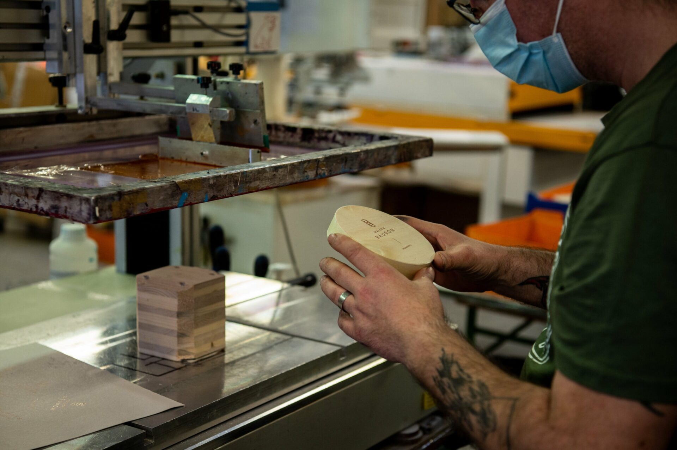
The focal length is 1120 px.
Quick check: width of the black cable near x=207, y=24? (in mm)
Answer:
8 mm
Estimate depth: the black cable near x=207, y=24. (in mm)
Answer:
1863 mm
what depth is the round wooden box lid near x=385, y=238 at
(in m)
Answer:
1.465 m
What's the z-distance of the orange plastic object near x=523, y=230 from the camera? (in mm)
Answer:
2652 mm
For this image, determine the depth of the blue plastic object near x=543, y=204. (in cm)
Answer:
283.9 cm
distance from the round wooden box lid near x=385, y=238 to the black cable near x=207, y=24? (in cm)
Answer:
60.1 cm
